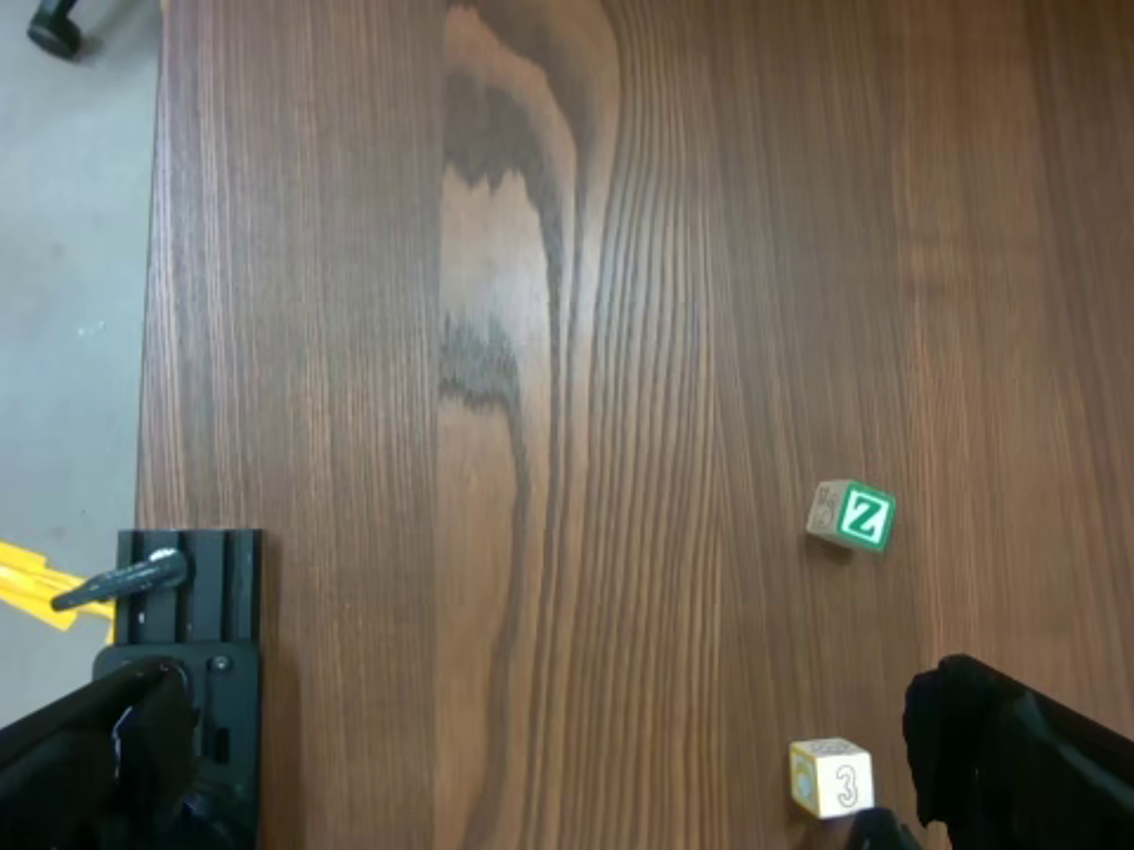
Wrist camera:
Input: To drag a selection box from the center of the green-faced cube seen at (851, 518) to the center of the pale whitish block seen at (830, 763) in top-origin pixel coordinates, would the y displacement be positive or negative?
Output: positive
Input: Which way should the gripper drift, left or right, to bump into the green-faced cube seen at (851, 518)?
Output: right
